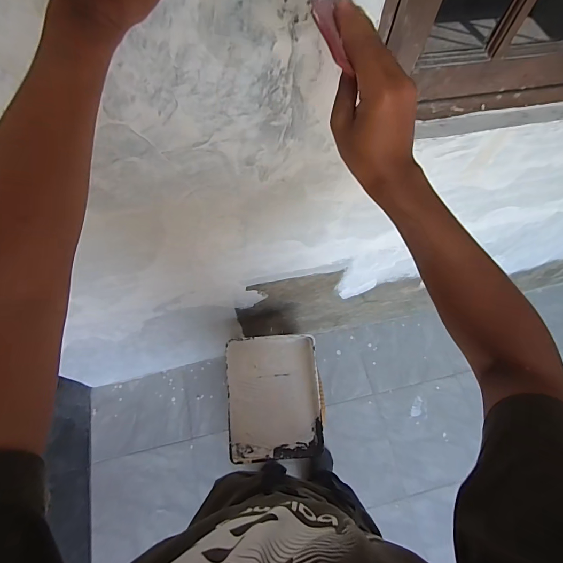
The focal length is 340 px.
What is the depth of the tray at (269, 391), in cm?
105.8
